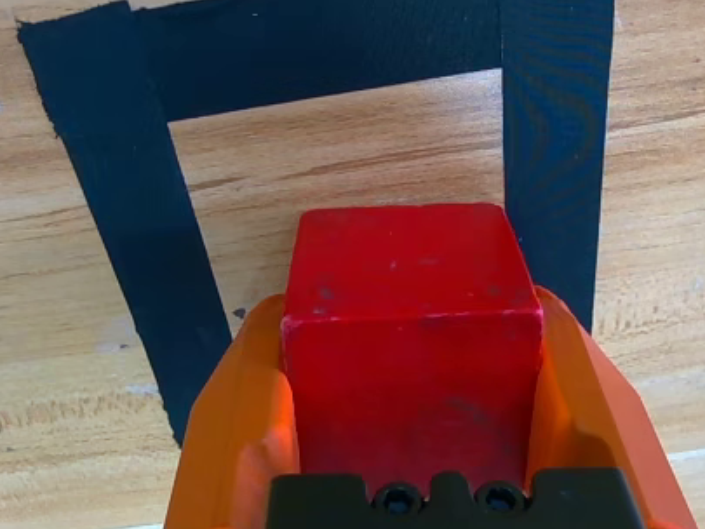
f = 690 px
measured depth of the red cube near 408,331: 105 mm
the spot at 211,270 depth (from camera): 144 mm
the spot at 58,112 distance from viewpoint: 125 mm
the spot at 571,481 distance to camera: 79 mm
